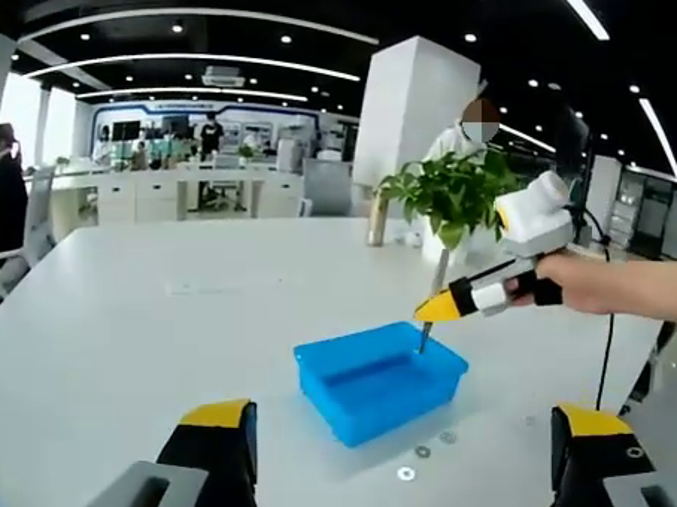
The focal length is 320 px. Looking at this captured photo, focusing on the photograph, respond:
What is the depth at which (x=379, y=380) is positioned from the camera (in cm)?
37.2

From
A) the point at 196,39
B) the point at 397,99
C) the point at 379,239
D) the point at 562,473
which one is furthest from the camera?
the point at 196,39

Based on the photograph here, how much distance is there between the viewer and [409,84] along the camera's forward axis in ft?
9.265

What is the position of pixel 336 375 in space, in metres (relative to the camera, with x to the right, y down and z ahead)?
(-0.007, 0.152, 0.375)

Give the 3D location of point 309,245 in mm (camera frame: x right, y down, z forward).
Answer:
(-85, -23, 910)

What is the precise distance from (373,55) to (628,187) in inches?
190.22

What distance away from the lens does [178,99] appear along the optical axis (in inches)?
196.54

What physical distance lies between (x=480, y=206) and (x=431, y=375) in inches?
19.69

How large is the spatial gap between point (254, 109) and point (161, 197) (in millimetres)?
3489

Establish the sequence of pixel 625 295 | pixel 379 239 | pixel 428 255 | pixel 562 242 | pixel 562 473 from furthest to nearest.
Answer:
pixel 379 239, pixel 428 255, pixel 562 242, pixel 625 295, pixel 562 473

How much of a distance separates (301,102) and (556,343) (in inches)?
223.77

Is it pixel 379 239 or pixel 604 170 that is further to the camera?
pixel 604 170

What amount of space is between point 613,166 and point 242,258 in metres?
6.053

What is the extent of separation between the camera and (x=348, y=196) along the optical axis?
2.915 meters

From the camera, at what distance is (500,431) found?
0.279 meters

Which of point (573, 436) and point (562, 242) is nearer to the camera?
point (573, 436)

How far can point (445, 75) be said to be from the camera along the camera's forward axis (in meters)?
2.871

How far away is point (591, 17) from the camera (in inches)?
45.70

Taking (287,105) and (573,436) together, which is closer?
(573,436)

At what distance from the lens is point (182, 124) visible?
4.682m

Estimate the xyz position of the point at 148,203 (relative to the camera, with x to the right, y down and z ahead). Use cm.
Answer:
(-161.3, -40.1, 225.8)

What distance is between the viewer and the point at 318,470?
0.242m

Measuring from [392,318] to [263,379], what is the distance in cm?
26.4
